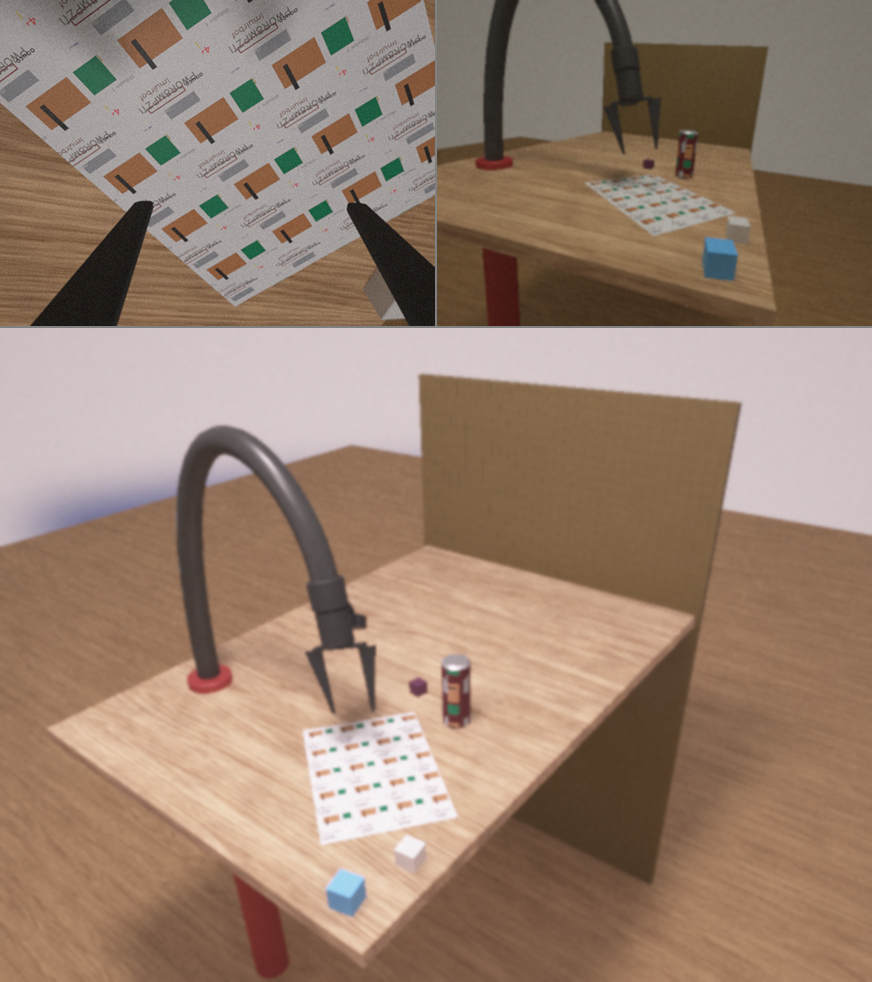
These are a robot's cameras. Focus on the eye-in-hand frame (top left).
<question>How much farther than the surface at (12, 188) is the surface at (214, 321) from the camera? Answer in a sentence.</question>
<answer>In this image, the surface at (214, 321) is behind the surface at (12, 188) by roughly 11.8cm.</answer>
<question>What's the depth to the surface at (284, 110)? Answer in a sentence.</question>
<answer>Seen from the camera, the surface at (284, 110) lies at a depth of 23.9cm.</answer>
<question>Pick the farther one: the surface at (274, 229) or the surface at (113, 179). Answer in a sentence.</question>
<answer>Between the surface at (274, 229) and the surface at (113, 179), the object deeper in the scene is the surface at (274, 229).</answer>
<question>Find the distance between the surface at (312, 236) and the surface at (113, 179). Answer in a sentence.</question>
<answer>The distance of the surface at (312, 236) from the surface at (113, 179) is about 15.9cm.</answer>
